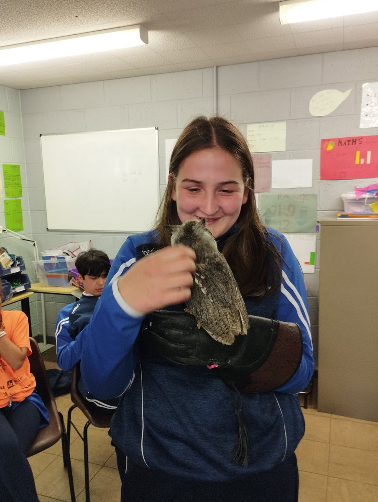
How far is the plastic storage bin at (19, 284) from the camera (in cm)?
373.6
